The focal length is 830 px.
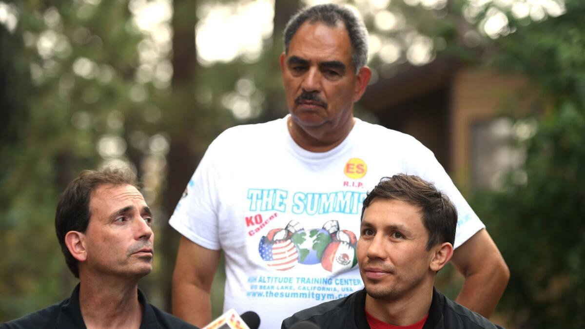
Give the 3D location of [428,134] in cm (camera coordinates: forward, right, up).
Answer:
(1862, 305, 67)

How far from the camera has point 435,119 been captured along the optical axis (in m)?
18.6

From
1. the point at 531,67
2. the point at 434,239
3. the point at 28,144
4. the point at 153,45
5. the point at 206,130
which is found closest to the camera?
the point at 434,239

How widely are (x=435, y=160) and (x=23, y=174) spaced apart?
9862mm

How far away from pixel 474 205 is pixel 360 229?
467 cm

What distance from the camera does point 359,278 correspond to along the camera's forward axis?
13.3 feet

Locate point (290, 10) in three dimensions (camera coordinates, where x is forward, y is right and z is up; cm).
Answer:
(1548, -3, 287)

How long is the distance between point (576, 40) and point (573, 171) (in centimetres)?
114

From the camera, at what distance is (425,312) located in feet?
11.7

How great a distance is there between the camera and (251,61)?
655 inches

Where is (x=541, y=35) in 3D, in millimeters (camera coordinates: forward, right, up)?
(6980, 2094, 1085)

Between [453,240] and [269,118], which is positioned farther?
[269,118]

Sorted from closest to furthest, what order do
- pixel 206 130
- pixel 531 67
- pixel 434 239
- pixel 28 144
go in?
pixel 434 239, pixel 531 67, pixel 28 144, pixel 206 130

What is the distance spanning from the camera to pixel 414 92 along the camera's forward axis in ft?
55.7

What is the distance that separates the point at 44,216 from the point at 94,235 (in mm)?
11082

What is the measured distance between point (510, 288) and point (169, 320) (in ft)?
15.2

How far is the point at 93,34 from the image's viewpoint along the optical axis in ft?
49.1

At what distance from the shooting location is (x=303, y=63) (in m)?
4.22

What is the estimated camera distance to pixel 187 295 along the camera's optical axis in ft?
14.0

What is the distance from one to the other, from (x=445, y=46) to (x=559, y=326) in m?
2.81

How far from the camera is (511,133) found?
8.72 m

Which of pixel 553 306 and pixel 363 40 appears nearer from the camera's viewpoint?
pixel 363 40

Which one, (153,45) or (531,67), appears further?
(153,45)
